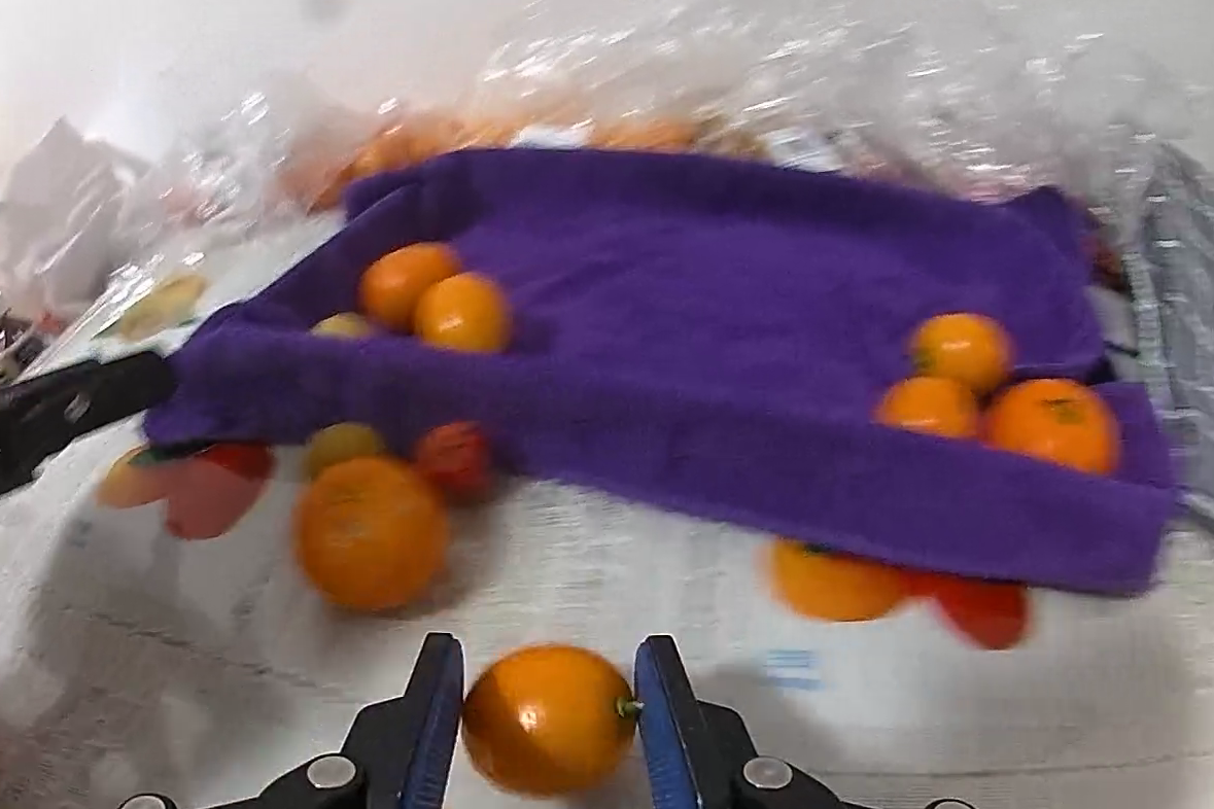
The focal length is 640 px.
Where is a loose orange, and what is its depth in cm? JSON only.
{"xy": [373, 528], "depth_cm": 14.9}
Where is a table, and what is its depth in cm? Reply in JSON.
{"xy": [1001, 718], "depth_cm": 12.1}
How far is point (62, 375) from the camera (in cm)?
13.3
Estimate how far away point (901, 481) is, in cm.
14.3
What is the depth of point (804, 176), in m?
0.278
